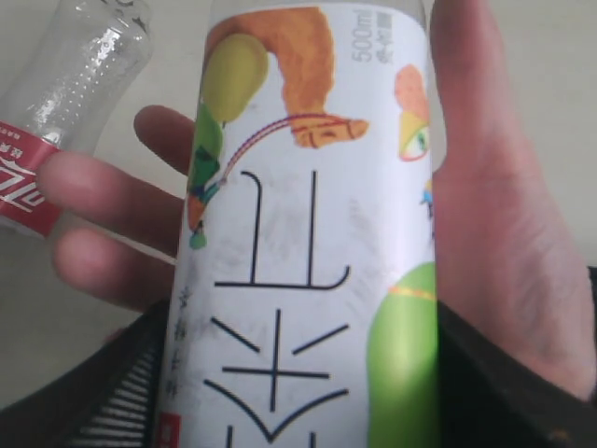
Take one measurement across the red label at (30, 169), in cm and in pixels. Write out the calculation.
Physical size ≈ 5.1 cm
Edges: (30, 133), (30, 229)
Apparent size = 229 - 133 = 96 px
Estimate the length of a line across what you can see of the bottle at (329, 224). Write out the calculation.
Physical size ≈ 5.3 cm
Edges: (183, 224), (432, 224)
Apparent size = 432 - 183 = 249 px
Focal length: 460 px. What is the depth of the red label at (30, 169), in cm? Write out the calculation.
Distance = focal length × physical size / apparent size = 460 × 5.1 / 96 = 24.4 cm
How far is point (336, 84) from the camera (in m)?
0.095
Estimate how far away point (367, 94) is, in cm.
9.5
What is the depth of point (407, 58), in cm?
10.1
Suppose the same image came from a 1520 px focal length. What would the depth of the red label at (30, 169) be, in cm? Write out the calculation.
Distance = focal length × physical size / apparent size = 1520 × 5.1 / 96 = 80.7 cm
